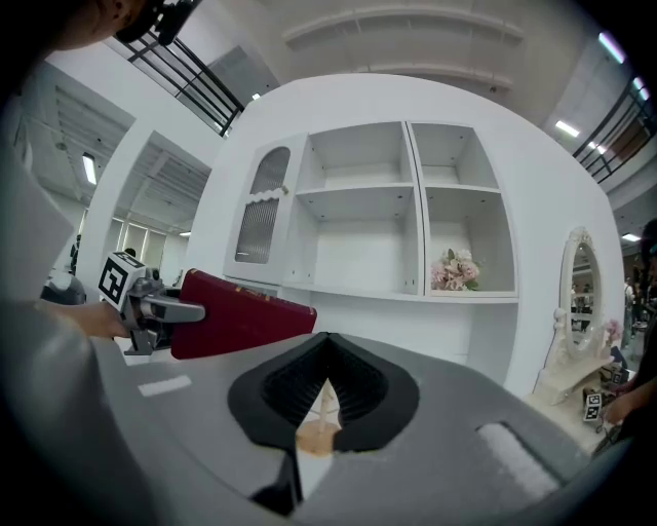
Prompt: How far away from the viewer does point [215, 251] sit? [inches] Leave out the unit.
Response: 38.8

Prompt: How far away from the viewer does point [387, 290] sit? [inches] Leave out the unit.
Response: 23.0

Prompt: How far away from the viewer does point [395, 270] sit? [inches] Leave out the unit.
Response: 23.0

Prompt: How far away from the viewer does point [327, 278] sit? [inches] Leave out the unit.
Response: 26.4

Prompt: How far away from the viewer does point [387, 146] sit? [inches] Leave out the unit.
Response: 22.1

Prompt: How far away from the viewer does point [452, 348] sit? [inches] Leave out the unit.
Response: 18.1

